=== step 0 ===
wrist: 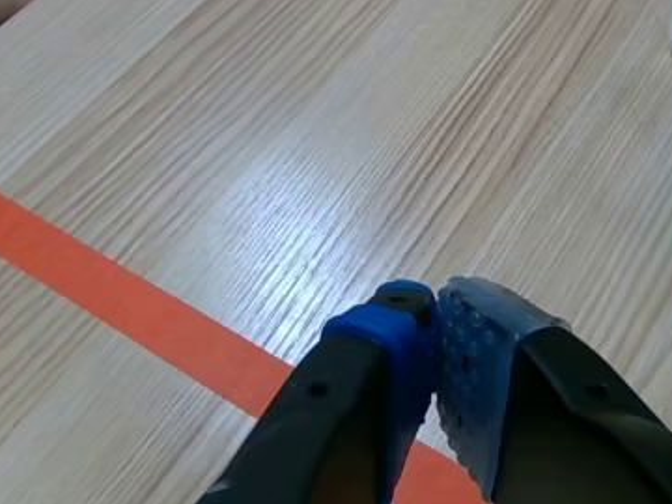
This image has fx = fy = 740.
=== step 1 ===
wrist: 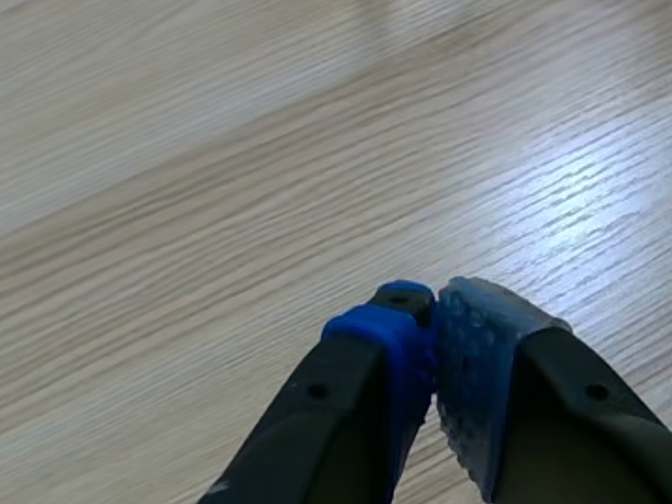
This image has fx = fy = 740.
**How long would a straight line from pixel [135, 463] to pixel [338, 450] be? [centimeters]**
16.5

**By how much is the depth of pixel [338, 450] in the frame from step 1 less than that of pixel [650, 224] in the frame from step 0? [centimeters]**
17.1

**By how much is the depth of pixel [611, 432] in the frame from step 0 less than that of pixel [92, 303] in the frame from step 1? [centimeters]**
19.2

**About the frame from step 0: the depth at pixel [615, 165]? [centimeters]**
27.0

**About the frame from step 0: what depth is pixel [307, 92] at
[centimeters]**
30.7

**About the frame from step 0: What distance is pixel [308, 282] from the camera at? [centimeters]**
25.6

